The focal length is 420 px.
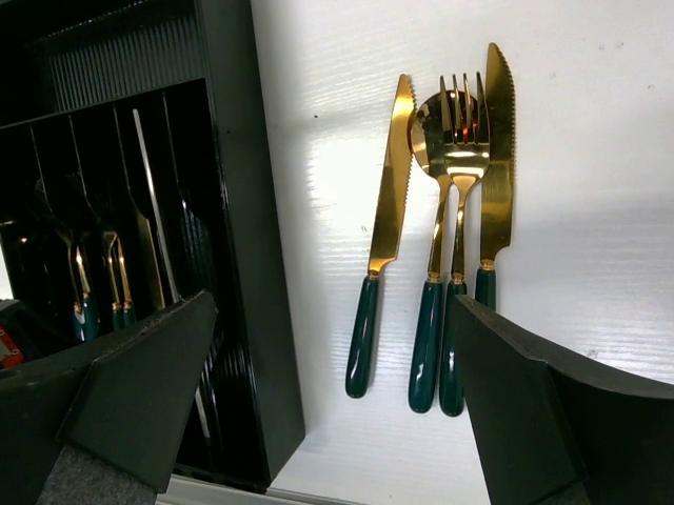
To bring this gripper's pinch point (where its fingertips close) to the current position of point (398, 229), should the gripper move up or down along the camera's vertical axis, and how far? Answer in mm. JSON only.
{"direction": "up", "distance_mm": 30}

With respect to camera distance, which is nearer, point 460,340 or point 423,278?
point 460,340

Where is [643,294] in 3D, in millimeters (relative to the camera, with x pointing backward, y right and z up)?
(-203, 148, -22)

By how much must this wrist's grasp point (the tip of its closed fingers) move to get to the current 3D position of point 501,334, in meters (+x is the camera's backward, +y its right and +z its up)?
(0.047, 0.044, -0.002)

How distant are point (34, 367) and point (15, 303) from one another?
0.14m

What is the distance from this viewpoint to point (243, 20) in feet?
0.81

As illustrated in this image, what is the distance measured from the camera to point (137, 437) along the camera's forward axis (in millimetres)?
97

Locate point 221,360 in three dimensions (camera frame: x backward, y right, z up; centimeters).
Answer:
(-30.4, -9.2, -8.2)

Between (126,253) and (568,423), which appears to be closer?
(568,423)

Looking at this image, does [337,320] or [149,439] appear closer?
[149,439]

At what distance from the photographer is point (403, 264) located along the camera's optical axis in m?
0.25

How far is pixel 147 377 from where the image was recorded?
10.1 cm

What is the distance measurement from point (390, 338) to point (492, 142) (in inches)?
5.09

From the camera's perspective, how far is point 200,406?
0.30m

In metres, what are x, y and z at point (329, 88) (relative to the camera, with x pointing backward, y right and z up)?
(-0.244, -0.010, 0.095)

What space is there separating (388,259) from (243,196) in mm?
92

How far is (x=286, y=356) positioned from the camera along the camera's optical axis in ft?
0.91

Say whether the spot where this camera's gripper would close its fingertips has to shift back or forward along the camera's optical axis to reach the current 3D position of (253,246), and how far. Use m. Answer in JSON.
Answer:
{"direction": "forward", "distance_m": 0.095}

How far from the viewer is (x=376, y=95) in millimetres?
234

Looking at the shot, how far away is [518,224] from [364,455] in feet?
0.60

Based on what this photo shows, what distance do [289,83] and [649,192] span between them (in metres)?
0.20

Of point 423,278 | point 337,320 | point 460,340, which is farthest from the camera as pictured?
point 337,320

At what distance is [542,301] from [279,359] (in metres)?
0.16

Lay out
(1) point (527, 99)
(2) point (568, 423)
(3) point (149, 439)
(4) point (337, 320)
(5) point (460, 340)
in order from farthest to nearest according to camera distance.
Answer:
1. (4) point (337, 320)
2. (1) point (527, 99)
3. (5) point (460, 340)
4. (3) point (149, 439)
5. (2) point (568, 423)

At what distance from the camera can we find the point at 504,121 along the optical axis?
21.0 cm

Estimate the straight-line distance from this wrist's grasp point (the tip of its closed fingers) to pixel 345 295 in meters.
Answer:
0.12

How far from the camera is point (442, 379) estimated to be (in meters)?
0.24
